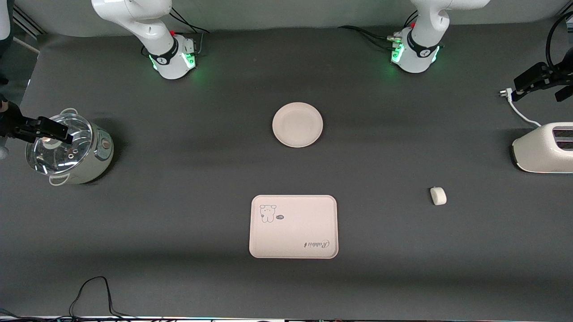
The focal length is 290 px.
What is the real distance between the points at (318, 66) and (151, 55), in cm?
67.6
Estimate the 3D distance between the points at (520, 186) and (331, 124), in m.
0.702
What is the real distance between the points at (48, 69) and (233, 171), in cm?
101.5
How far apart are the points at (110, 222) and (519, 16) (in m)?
1.881
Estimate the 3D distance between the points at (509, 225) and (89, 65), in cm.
180.1
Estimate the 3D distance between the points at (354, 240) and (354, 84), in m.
0.634
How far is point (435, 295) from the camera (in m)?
0.932
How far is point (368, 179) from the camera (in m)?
1.073
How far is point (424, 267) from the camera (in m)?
0.959
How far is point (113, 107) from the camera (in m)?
1.230
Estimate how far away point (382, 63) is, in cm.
124.8
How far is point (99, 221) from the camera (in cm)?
106.6
